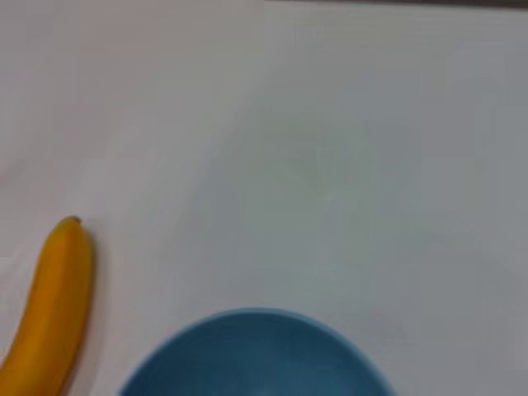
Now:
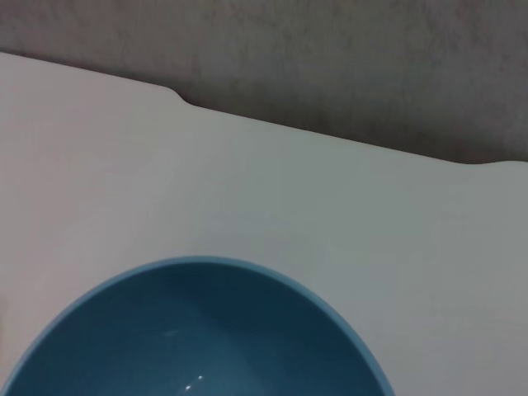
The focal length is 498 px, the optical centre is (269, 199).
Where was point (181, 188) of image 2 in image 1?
[250, 97]
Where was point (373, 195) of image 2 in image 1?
[461, 71]
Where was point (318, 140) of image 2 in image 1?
[392, 18]
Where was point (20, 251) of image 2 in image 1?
[107, 181]
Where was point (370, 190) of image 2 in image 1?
[457, 66]
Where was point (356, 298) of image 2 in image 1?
[450, 188]
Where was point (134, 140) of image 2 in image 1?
[195, 53]
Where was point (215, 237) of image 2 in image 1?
[291, 143]
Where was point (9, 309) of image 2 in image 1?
[108, 237]
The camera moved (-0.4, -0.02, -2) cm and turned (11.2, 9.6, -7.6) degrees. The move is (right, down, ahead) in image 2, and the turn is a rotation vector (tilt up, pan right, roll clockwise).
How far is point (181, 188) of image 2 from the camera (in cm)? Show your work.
Same point in image 1: (250, 97)
Lens distortion: small
Without the rotation = (250, 97) rotated by (-11.2, -9.6, 7.6) degrees = (174, 188)
Shift in x = 174 - 181 = -7 px, too small to triangulate
Depth by eye ≈ 47.9 cm
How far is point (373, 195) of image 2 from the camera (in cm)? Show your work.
Same point in image 1: (461, 71)
Lens distortion: small
Without the rotation = (461, 71) rotated by (-11.2, -9.6, 7.6) degrees = (374, 194)
Shift in x = 374 - 373 = 1 px, too small to triangulate
Depth by eye ≈ 45.8 cm
